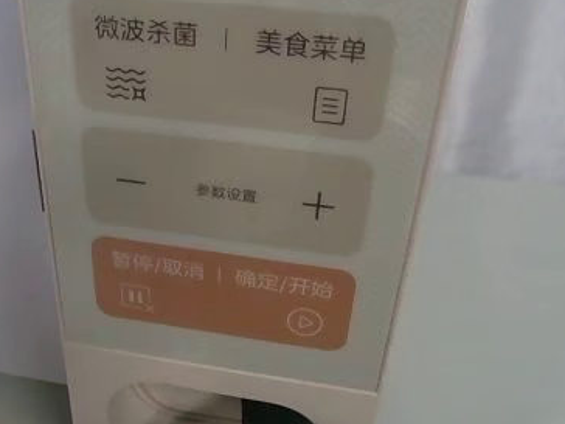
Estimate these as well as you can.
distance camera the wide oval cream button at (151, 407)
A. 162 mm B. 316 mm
A
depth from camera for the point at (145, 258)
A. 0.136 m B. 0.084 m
A
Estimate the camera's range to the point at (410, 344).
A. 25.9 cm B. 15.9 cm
A
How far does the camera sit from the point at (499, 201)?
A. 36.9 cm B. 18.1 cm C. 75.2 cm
A
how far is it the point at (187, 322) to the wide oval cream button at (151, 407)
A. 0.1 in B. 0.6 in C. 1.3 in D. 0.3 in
C
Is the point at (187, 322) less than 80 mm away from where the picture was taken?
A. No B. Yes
A
